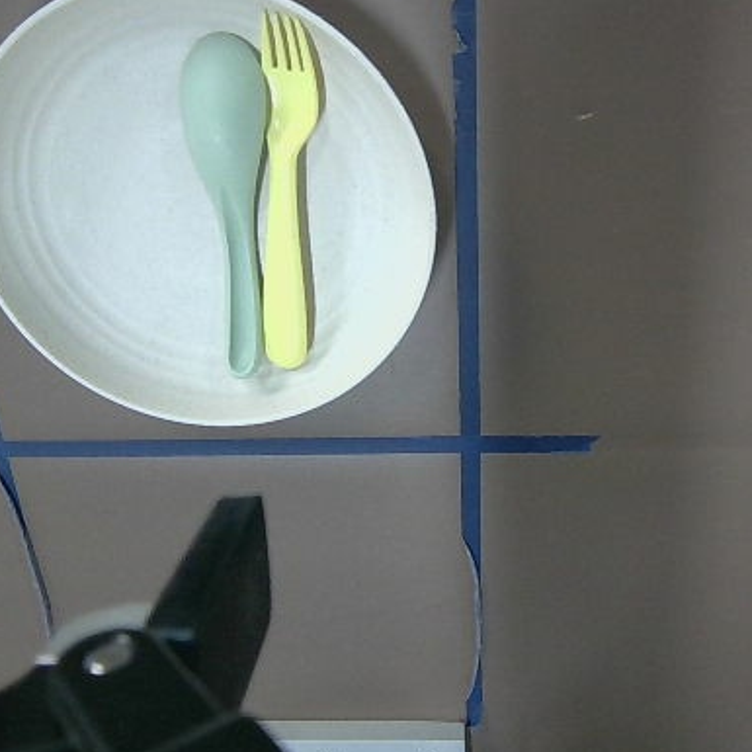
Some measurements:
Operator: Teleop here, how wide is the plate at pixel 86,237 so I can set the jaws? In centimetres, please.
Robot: 20 centimetres.
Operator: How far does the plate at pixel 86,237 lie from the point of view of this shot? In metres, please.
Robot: 0.41 metres.
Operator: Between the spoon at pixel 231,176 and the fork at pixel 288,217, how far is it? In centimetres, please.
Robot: 3 centimetres.
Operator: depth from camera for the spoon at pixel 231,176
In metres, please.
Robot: 0.38 metres.
